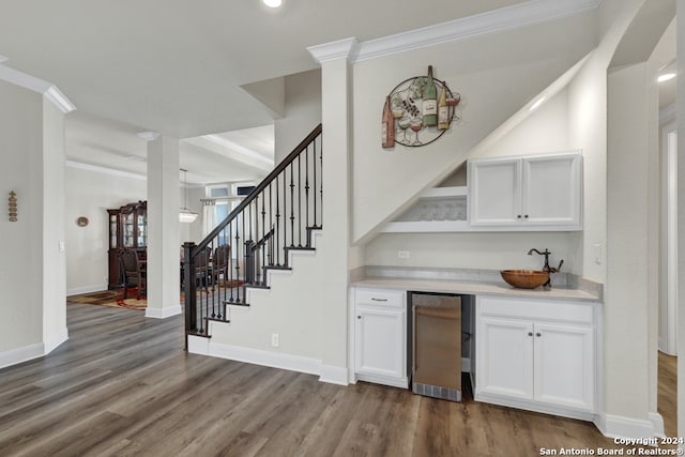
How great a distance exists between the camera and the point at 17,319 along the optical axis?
129 inches

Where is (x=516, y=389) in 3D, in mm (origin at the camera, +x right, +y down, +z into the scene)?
(1252, 1156, 2311)

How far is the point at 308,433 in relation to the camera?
6.90ft

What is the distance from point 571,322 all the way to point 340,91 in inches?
98.4

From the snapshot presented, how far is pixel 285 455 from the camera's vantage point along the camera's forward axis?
1897 mm

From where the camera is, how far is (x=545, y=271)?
261cm

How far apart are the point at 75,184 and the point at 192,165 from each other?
7.97 feet

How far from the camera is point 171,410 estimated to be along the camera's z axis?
2.37m

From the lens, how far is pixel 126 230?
7613 millimetres

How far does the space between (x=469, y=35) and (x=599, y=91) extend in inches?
39.4

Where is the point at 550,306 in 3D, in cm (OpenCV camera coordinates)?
(145, 55, 224)

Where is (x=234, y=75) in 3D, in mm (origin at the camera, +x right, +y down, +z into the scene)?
(-1085, -1544, 3236)

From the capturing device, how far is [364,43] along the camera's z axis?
8.97 ft

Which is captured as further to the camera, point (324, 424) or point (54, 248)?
point (54, 248)

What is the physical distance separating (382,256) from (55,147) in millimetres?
3966

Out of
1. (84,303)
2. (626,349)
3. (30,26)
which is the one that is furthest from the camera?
(84,303)

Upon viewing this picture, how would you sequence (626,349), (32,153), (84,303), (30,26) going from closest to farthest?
(626,349)
(30,26)
(32,153)
(84,303)

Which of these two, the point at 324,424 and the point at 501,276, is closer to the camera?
the point at 324,424

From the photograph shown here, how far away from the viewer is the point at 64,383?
110 inches

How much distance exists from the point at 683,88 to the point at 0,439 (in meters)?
3.89

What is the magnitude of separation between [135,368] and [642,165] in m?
4.38

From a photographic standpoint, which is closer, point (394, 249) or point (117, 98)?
point (394, 249)

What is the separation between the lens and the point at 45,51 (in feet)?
9.28
